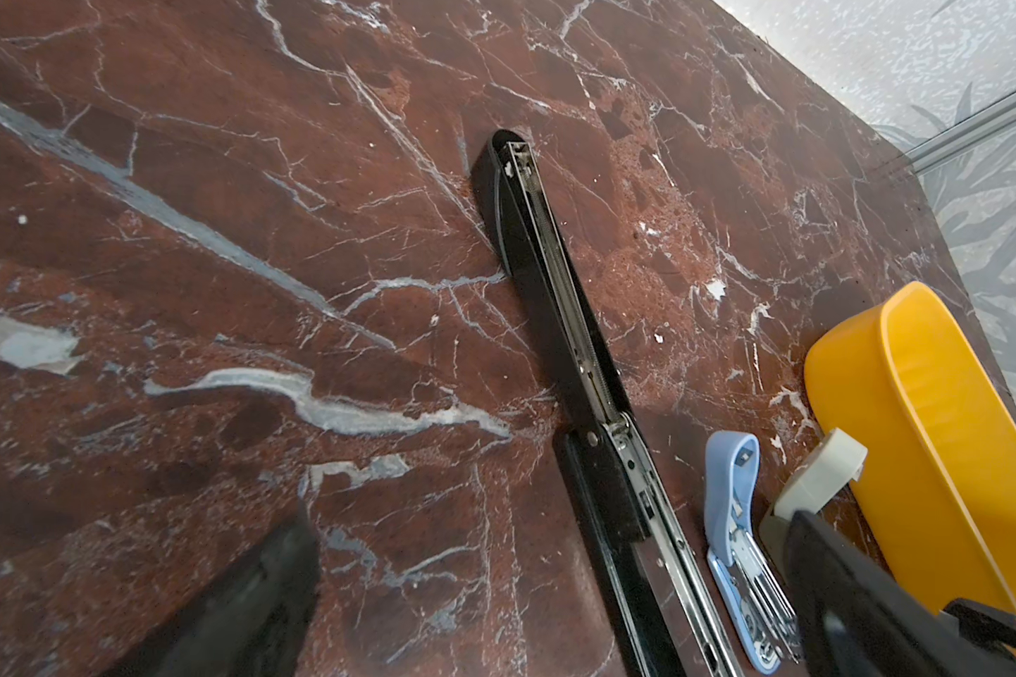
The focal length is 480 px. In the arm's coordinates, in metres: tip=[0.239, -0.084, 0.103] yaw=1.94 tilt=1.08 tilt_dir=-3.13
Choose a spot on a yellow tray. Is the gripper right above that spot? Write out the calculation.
Yellow tray: pixel (957, 501)
Going straight down, the gripper lands at: (391, 549)
Offset right in the picture ≈ 0.297 m
Offset up in the picture ≈ 0.019 m
Picture right, in the arm's axes = (cos(yaw), sin(yaw)) = (cos(1.94), sin(1.94)) = (-0.361, 0.933)
Picture up, in the arm's axes = (-sin(yaw), cos(yaw)) = (-0.933, -0.361)
Move = offset right * picture right + offset up * picture up = 0.297 * (-0.361, 0.933) + 0.019 * (-0.933, -0.361) = (-0.125, 0.270) m
Goal = tip + move = (0.239, -0.084) + (-0.125, 0.270) = (0.114, 0.186) m
Length of the move = sqrt((-0.125)^2 + 0.270^2) = 0.298 m
Lined up (within 0.02 m)? 0.298 >= 0.02, so no
